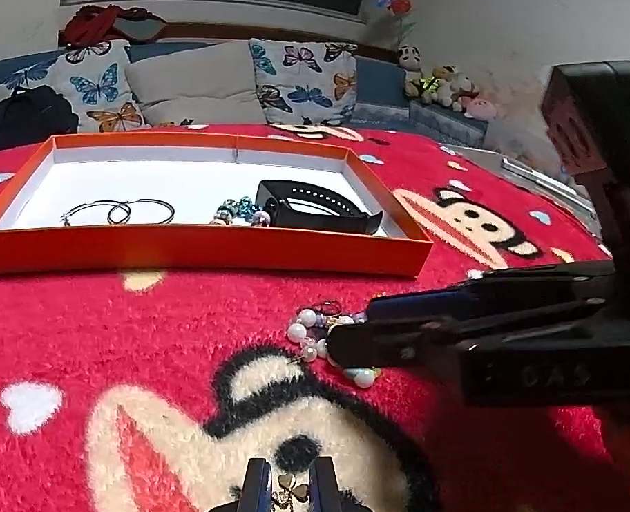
[request] Camera-to-red monkey-print blanket @ (16, 328) range? Tell me briefly.
[reply] I'd say 18.4 cm.
[request] Can you tell how far the orange tray @ (196, 254) is from the camera? Tell me briefly.
[reply] About 25.0 cm.
[request] Could you estimate how far the surface at (92, 287) is from the camera? Tell me briefly.
[reply] Depth: 22.4 cm.
